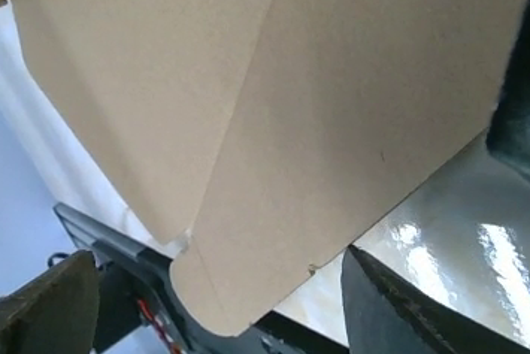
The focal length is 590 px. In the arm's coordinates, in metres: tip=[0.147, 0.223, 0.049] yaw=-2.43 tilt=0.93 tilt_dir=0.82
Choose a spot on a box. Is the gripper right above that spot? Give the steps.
Box: pixel (267, 6)
Where the gripper would land: (334, 183)
Gap right in the picture ~ -0.031 m
Gap up in the picture ~ 0.040 m
Picture right, in the arm's axes = (cos(yaw), sin(yaw)) = (cos(-2.43), sin(-2.43)) = (-0.757, -0.653)
Picture up, in the arm's axes = (-sin(yaw), cos(yaw)) = (0.653, -0.757)
Move = gap right * picture right + gap up * picture up = -0.031 * (-0.757, -0.653) + 0.040 * (0.653, -0.757) = (0.050, -0.010) m
New position = tip + move = (0.147, 0.223) + (0.050, -0.010) = (0.197, 0.213) m
Distance to move = sqrt(0.050**2 + (-0.010)**2) = 0.051 m
Lined up (within 0.02 m)? 0.051 >= 0.02, so no
